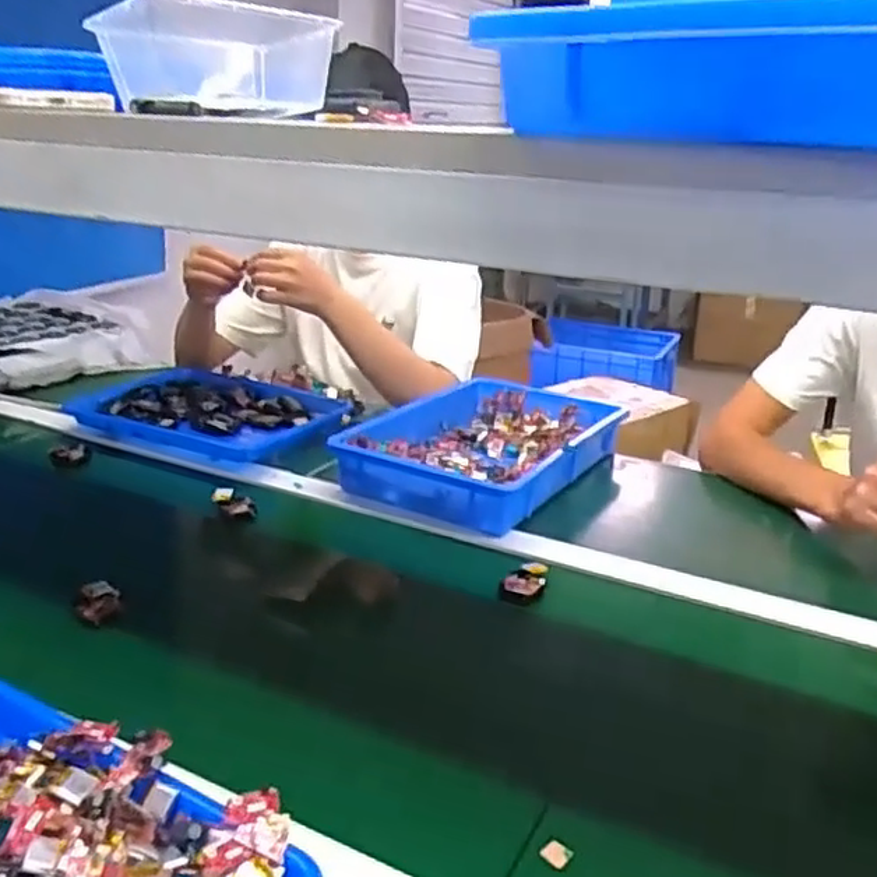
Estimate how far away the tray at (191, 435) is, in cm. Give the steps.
Endpoints: (77, 397), (322, 441)
Real span ≈ 34.9 cm
Span in pixels = √((322 − 77)² + (441 − 397)²) = 249 px
Focal length ≈ 850 px
Distance from the camera = focal length × real span ÷ span in pixels = 850 × 34.9 ÷ 249 = 119.1 cm
